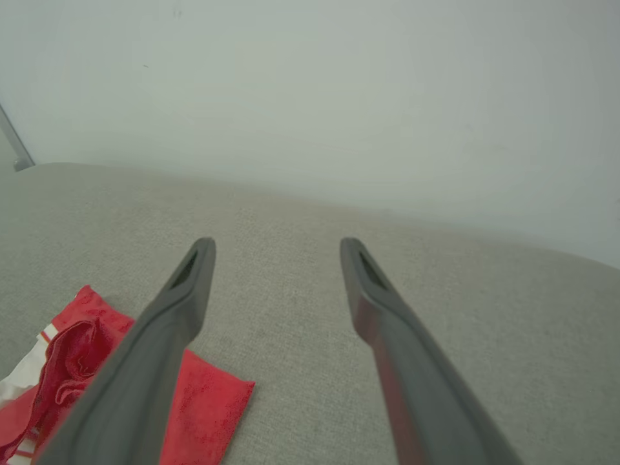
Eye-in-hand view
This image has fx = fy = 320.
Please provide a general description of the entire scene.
Two dark gripper fingers extend into view above a mostly empty, flat surface. A crumpled piece of fabric lies at the lower left, partly hidden by one of the fingers. A plain, pale wall fills the background.

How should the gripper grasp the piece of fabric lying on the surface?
Pinch a raised fold and lift gently.

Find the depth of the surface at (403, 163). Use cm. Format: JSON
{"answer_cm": 56.6}

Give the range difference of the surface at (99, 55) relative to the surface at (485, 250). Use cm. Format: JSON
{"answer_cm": 18.4}

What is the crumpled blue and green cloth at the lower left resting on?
The cloth is red and white, not blue and green; it rests on a grey surface.

